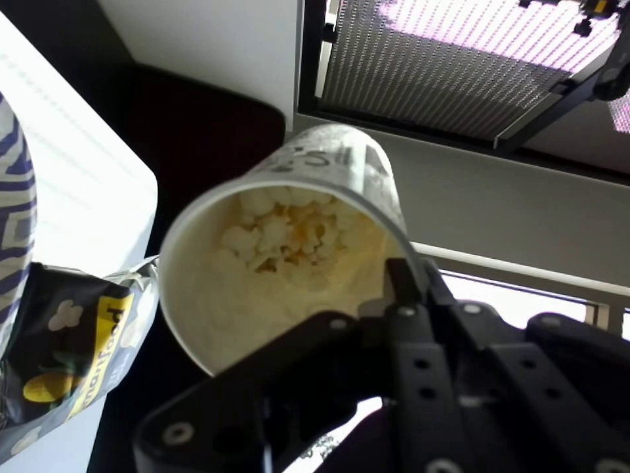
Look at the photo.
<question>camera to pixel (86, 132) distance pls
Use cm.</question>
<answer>~32.2cm</answer>
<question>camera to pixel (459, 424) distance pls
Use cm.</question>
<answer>~7.8cm</answer>
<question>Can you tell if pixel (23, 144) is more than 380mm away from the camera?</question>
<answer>no</answer>
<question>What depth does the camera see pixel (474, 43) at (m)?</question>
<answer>~0.767m</answer>
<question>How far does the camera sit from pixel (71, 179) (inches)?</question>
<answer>~12.5in</answer>
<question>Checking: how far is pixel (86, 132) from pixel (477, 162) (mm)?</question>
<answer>~969mm</answer>
